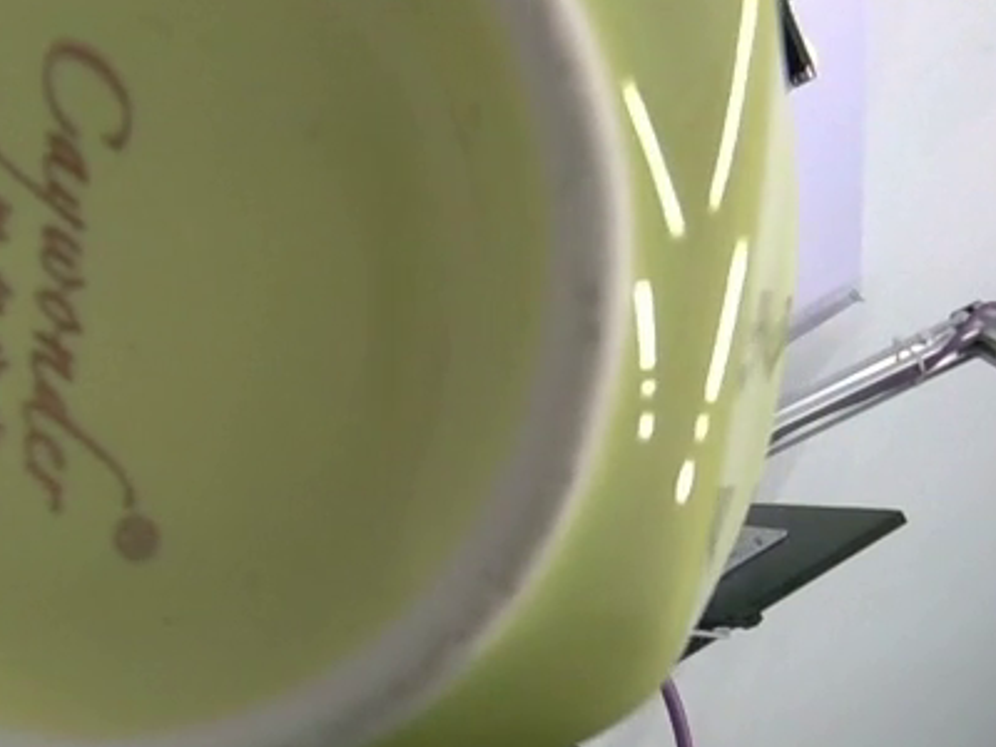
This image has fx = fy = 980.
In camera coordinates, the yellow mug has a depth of 5.3 centimeters.
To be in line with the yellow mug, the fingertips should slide 0.4 centimeters to the left.
